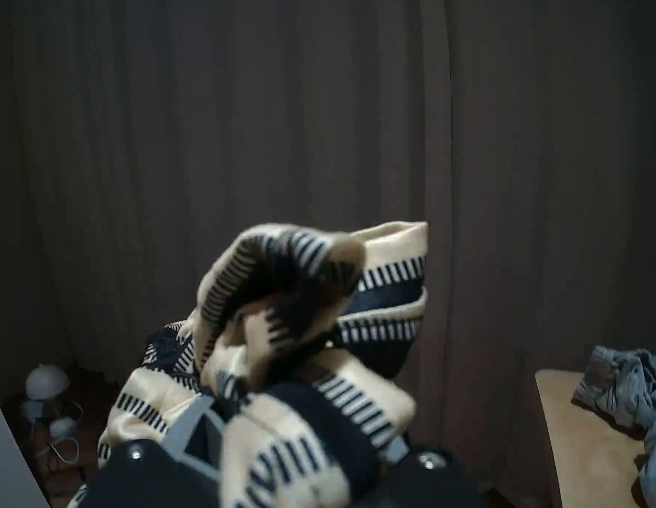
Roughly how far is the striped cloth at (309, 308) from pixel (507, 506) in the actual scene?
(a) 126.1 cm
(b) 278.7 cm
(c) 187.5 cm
a
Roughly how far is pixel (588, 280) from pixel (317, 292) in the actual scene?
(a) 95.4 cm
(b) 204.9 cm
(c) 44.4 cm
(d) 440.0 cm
a
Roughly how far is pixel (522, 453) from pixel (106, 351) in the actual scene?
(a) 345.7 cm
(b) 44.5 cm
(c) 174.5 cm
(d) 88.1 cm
c
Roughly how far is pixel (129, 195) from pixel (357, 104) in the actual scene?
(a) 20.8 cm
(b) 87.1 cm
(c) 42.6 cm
b
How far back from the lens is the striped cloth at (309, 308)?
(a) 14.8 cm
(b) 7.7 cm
b
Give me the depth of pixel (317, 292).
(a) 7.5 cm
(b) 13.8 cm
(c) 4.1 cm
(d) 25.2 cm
a
